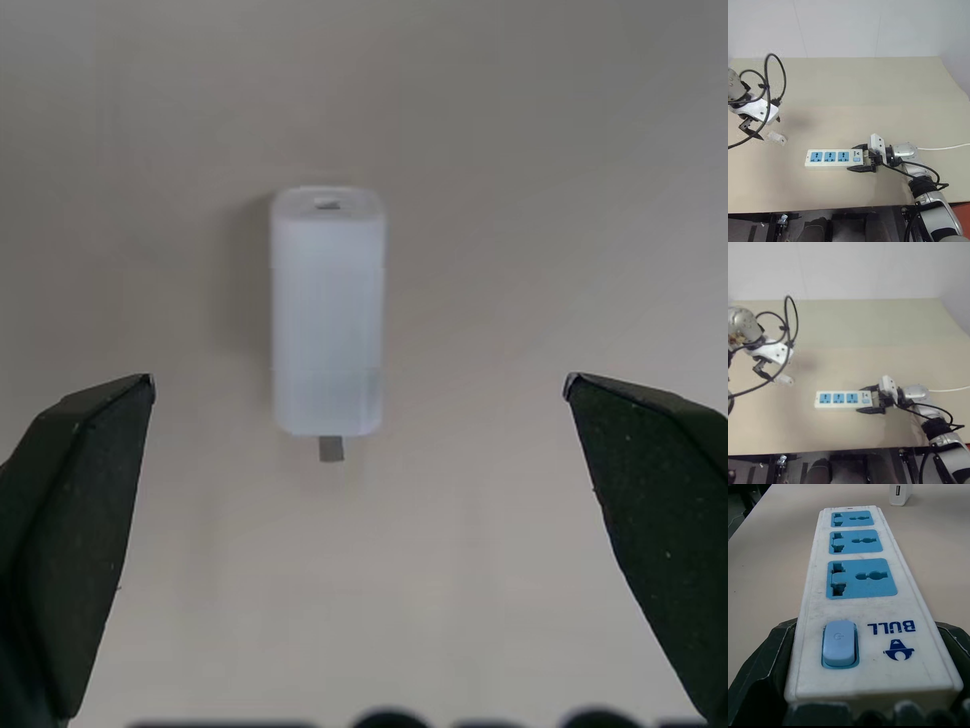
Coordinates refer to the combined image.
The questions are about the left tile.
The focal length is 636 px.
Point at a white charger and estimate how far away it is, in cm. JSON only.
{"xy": [331, 315], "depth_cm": 12.6}
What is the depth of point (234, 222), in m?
0.152
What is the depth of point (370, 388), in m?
0.132
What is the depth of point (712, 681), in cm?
6.9
